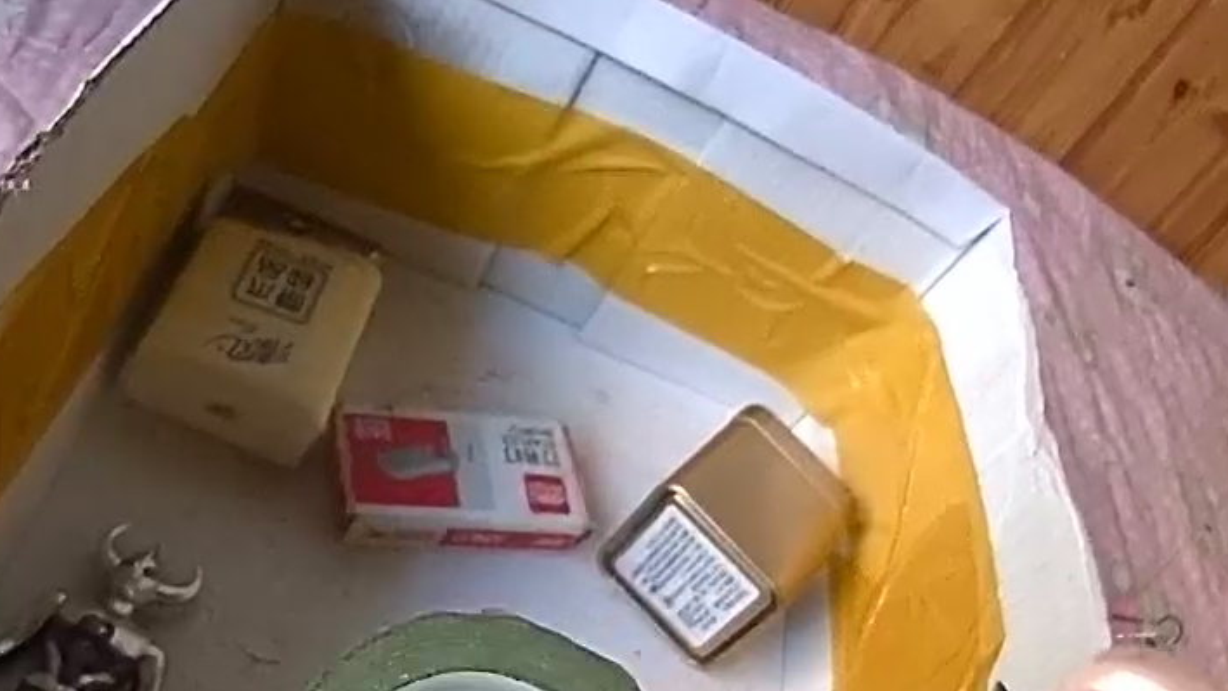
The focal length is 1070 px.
Input: What depth would a depth sensor at the camera report for the red staple box? Not visible? Then just say "n/a".
Output: 0.289 meters
Input: How wide is the gold tin where the fingers would close on it? Not visible? Then just say "n/a".
Output: 0.046 meters
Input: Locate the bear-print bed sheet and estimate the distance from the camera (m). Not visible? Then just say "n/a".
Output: n/a
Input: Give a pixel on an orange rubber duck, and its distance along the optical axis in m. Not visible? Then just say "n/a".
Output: n/a
